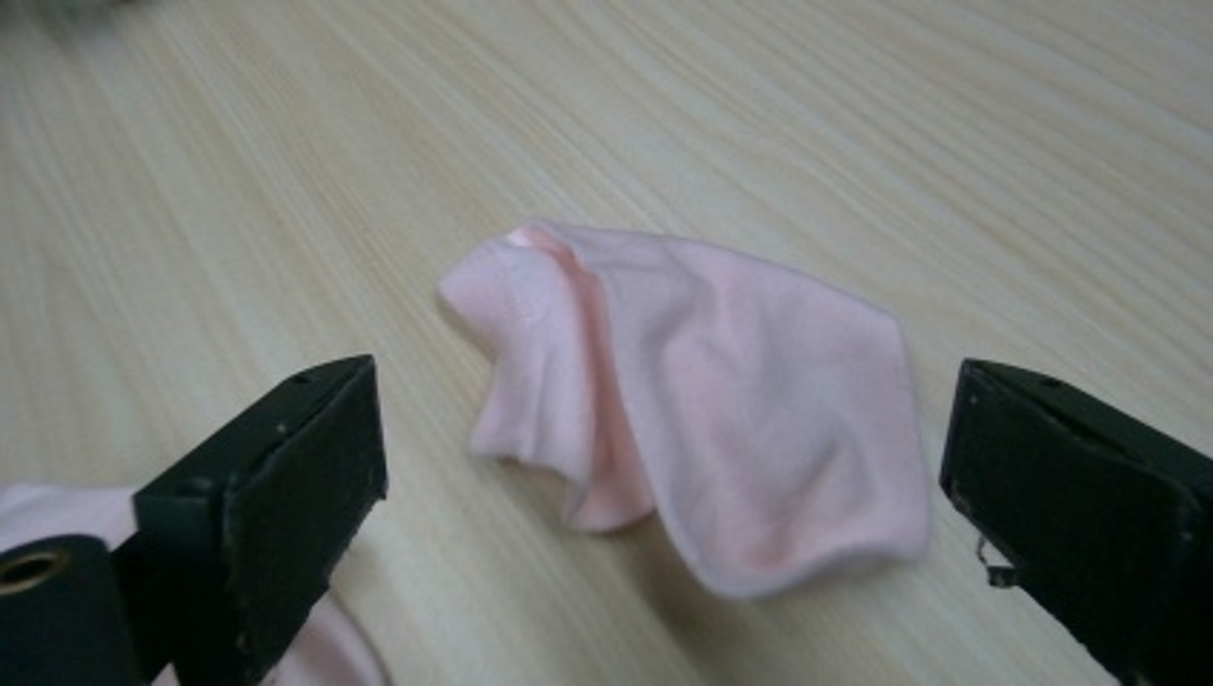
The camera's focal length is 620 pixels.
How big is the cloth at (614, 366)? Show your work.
Physical span ≈ 13.7 cm
Endpoints: (439, 286), (925, 509)
Span in pixels = √((925 − 439)² + (509 − 286)²) = 535 px
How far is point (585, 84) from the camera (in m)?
0.210
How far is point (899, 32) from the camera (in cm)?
21.0
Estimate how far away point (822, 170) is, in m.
0.190
